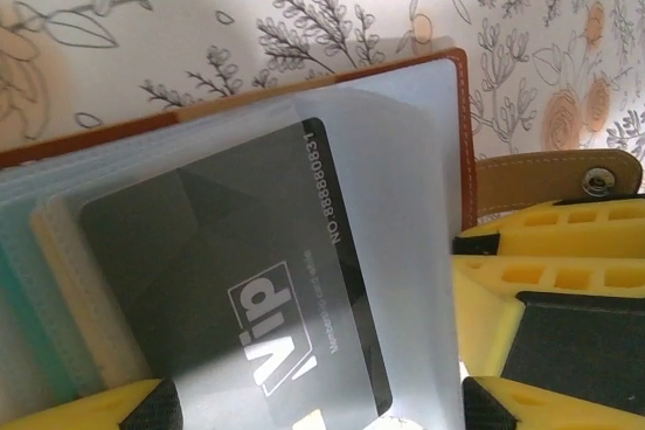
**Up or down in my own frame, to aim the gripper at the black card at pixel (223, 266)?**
Up.

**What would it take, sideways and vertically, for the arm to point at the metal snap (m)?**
Right: 0.098 m, then up: 0.020 m.

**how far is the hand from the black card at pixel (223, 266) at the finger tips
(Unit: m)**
Approx. 0.034 m.

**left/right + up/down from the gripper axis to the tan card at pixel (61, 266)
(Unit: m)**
Left: 0.044 m, then up: 0.032 m.

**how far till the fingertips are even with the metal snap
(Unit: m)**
Approx. 0.079 m.

